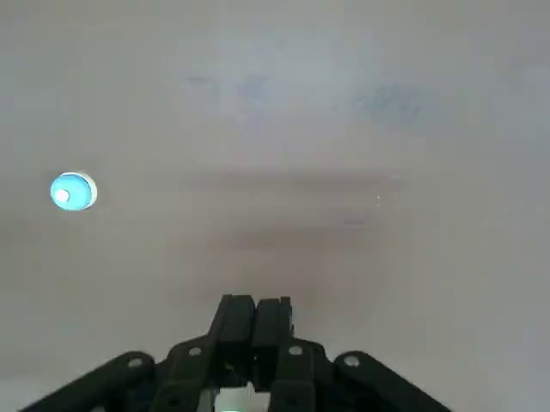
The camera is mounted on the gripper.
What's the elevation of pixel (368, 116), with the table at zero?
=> It's 0.000 metres up.
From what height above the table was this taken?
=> The camera is at 0.527 metres.
